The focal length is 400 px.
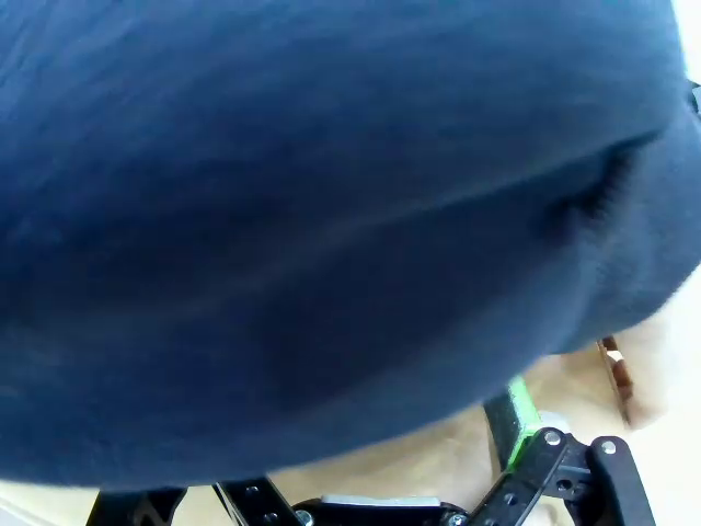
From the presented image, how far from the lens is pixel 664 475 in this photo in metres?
0.189

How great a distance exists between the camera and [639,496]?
7.6 cm

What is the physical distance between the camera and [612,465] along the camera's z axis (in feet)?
0.288

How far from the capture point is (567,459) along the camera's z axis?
0.311 feet

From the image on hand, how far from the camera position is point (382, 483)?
221mm
